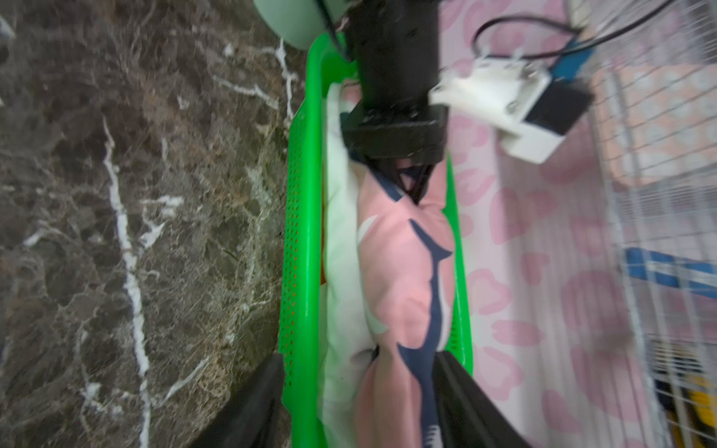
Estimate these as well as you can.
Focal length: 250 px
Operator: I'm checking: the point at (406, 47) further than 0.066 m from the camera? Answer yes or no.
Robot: yes
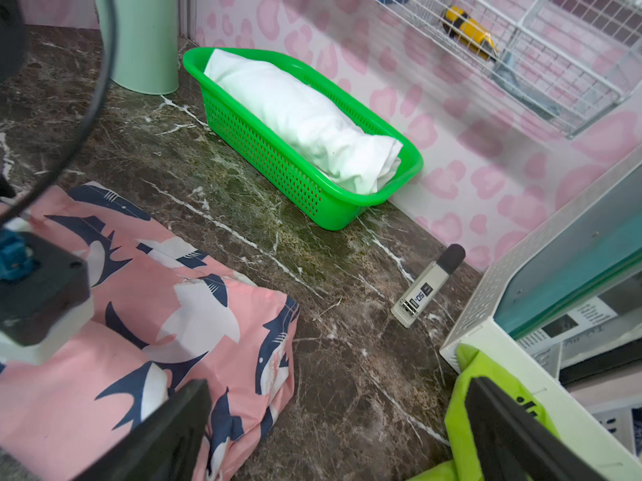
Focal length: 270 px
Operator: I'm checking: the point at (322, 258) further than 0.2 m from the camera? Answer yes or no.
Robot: yes
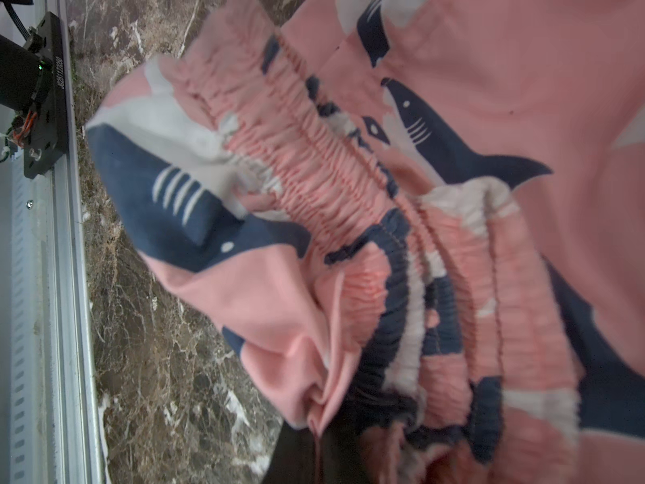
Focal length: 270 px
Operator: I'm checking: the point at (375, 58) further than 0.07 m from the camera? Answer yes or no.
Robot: yes
